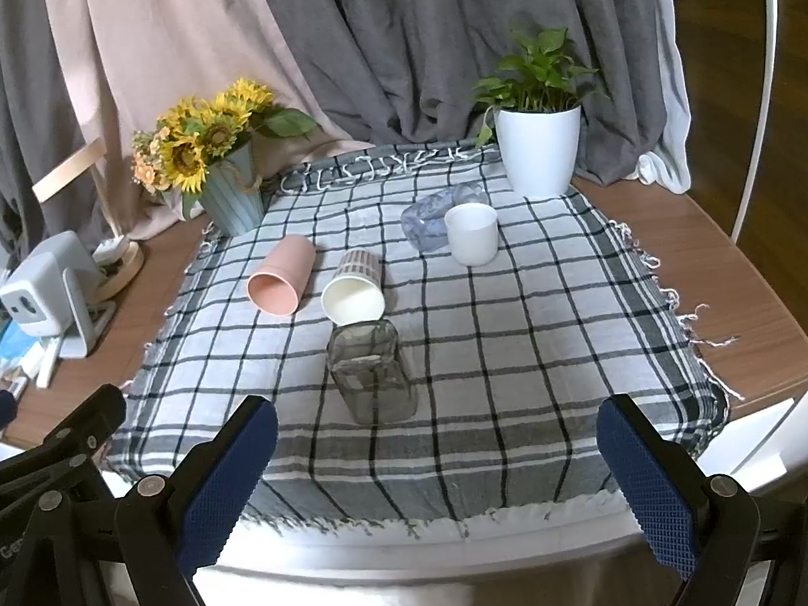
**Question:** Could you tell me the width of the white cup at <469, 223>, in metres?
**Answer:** 0.065 m

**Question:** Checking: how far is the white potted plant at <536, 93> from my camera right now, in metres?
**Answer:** 0.582 m

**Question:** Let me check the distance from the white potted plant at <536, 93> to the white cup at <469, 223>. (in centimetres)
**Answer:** 25.0 cm

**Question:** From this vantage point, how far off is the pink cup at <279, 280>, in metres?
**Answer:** 0.525 m

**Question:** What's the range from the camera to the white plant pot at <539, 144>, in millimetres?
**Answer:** 588 mm

